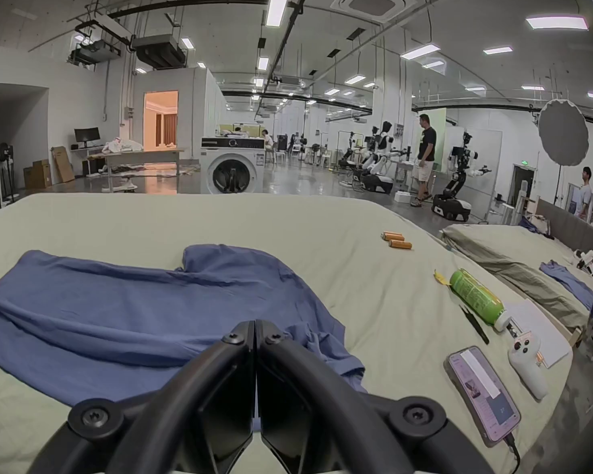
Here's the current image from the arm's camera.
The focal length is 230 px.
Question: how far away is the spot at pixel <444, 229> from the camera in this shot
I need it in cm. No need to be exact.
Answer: 140

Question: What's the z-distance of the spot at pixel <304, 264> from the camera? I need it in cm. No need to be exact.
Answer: 49

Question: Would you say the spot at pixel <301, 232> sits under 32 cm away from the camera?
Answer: no

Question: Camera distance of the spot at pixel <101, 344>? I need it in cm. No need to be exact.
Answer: 20

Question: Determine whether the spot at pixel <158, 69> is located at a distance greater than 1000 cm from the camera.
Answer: no

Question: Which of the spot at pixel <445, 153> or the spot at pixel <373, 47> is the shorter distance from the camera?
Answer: spot at pixel <445, 153>

